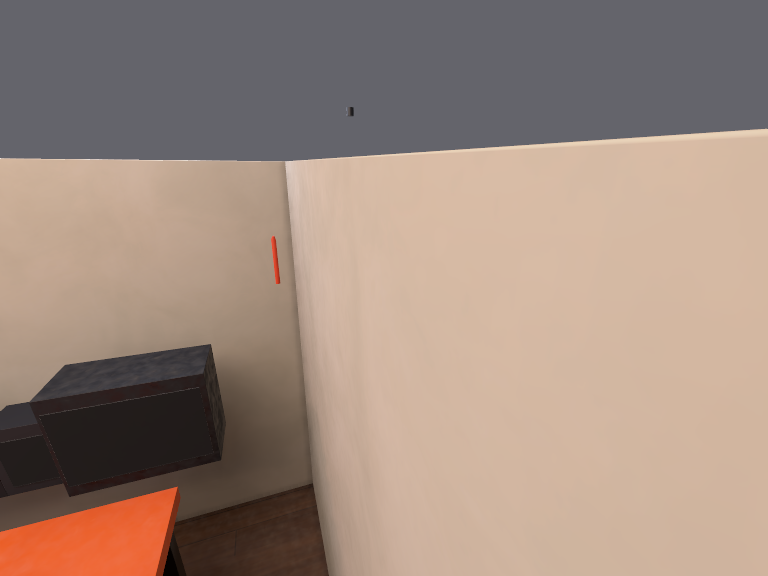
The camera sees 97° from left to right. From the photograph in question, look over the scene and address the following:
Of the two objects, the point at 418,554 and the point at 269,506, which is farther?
the point at 269,506

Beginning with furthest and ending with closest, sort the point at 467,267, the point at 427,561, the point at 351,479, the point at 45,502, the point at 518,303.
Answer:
the point at 45,502 > the point at 351,479 > the point at 427,561 > the point at 467,267 > the point at 518,303

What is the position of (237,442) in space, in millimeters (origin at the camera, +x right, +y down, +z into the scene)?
(-826, 871, 1905)

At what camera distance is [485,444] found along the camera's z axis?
211 mm

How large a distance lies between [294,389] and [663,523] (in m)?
1.96

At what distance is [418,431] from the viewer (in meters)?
0.32

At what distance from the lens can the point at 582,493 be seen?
144 millimetres

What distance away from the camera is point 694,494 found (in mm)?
103

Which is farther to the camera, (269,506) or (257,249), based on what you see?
(269,506)

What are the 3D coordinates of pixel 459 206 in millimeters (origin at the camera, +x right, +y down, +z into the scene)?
(47, -51, 210)

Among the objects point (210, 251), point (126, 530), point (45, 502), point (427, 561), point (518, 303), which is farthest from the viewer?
point (45, 502)

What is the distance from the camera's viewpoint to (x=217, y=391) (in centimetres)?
153.8

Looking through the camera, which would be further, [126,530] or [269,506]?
[269,506]

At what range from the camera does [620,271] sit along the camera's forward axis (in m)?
0.12

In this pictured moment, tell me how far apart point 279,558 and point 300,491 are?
386 mm

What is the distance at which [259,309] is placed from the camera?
169.9cm

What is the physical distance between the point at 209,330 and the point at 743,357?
1836 mm

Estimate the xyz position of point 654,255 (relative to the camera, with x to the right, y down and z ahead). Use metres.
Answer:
(0.085, -0.010, 0.107)

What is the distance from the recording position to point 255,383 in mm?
1824

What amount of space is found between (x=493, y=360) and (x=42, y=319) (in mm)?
1923

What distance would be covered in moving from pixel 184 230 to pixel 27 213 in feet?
1.71

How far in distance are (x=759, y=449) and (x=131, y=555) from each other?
1.60 metres

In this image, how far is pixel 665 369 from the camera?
0.11m
